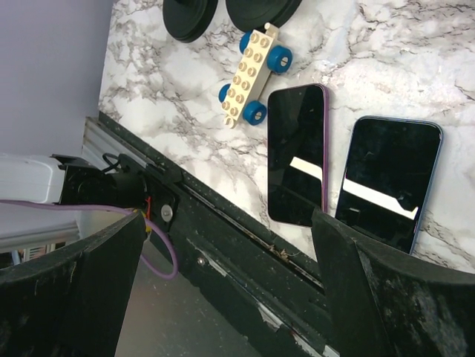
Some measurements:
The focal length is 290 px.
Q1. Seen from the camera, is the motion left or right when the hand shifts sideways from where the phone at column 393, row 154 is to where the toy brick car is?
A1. Left

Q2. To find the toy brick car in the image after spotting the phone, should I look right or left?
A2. Left

